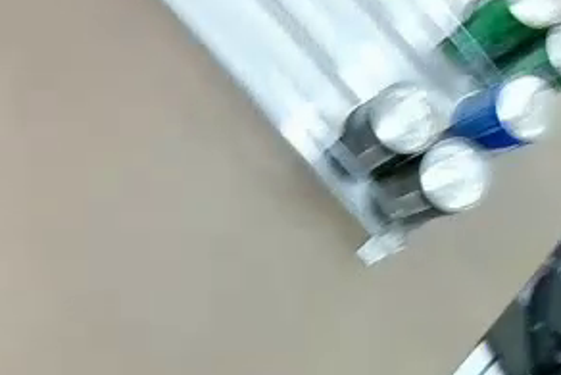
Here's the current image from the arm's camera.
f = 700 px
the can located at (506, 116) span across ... 4.6 cm
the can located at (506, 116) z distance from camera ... 47.7 cm
